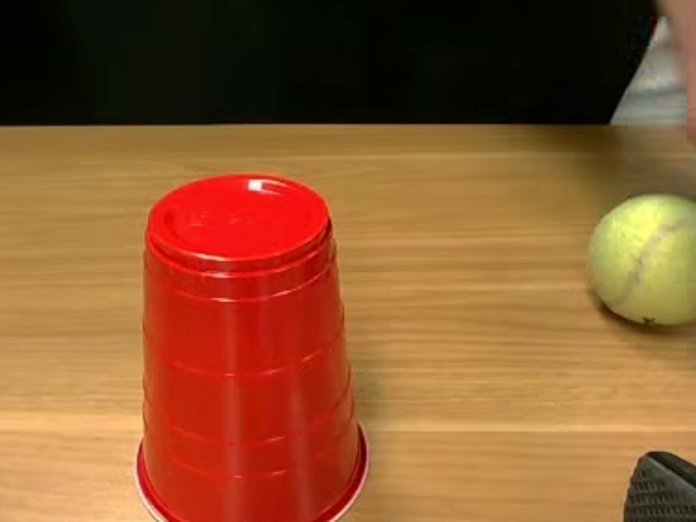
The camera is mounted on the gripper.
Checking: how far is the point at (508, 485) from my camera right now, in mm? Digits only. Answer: 293
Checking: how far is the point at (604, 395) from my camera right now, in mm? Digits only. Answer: 341
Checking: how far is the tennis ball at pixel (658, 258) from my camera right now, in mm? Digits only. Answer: 360
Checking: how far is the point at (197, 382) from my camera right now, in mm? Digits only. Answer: 232
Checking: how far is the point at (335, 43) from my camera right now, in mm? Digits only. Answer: 646
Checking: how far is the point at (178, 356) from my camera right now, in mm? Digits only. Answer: 231
